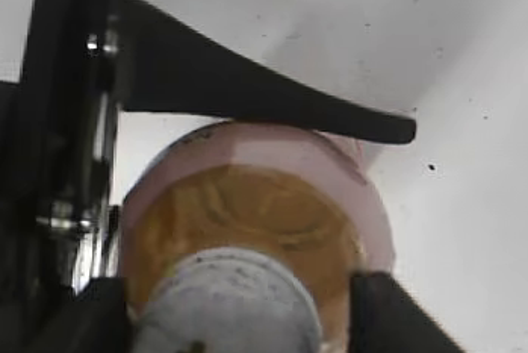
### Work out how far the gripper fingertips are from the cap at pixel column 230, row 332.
about 0.6 in

